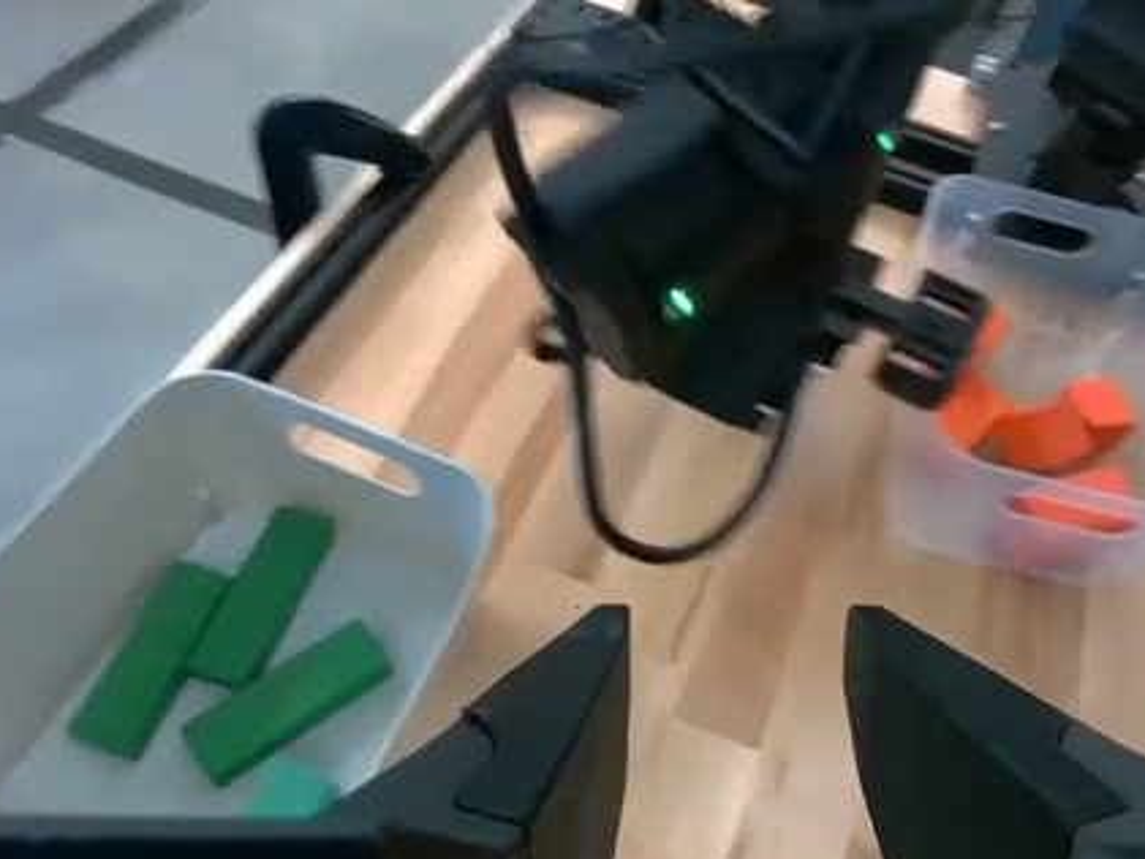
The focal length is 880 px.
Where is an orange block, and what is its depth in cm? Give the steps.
Pixel: (1097, 398)
Edge pixels: (1085, 379), (1119, 441)
Size in the image = √((1119 - 1085)² + (441 - 379)²) = 71 px
True size ≈ 3.8 cm
Depth = focal length · true size / size in the image = 880 · 3.8 / 71 = 47.1 cm
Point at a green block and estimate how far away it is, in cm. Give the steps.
Pixel: (118, 716)
Edge pixels: (100, 749), (205, 568)
Size in the image = √((205 - 100)² + (749 - 568)²) = 209 px
True size ≈ 7.4 cm
Depth = focal length · true size / size in the image = 880 · 7.4 / 209 = 31.2 cm
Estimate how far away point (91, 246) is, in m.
1.530
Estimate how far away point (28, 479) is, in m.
1.276
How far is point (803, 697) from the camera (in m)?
0.379
